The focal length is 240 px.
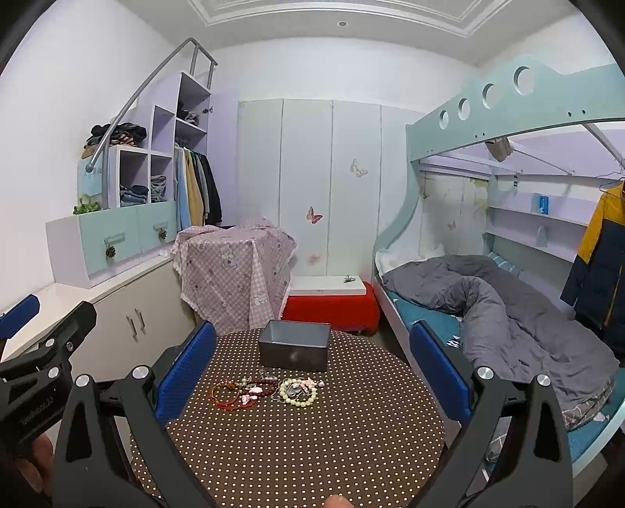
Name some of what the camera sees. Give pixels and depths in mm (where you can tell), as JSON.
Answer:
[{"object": "dark grey open box", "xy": [295, 346], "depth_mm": 450}, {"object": "red box", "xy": [332, 309], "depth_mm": 1683}, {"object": "cloth-covered stand", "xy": [234, 270], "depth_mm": 1212}, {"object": "pale green bead bracelet", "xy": [299, 393]}, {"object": "round brown dotted table", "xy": [297, 446], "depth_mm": 281}, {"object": "grey duvet", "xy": [508, 309]}]

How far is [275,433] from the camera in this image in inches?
11.96

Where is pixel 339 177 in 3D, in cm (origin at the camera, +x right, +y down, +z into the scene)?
(21.6, -60.2, 180.7)

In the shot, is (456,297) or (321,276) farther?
(321,276)

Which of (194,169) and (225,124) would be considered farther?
(225,124)

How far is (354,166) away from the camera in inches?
70.15

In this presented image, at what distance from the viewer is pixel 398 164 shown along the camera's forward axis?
5.788 ft

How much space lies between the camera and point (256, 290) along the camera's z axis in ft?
3.878

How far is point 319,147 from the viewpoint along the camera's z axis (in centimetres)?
175.0

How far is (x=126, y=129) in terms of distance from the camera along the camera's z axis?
79.5cm

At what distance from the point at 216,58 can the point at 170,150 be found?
3.940 ft

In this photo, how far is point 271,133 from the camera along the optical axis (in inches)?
67.72

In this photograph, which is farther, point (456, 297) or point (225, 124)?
point (225, 124)

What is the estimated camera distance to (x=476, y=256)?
1561mm

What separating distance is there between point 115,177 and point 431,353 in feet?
3.973

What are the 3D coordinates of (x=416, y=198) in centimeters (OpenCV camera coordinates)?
(85.7, -45.9, 180.3)

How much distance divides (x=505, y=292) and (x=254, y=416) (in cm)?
138.7

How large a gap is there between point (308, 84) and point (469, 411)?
6.984 feet
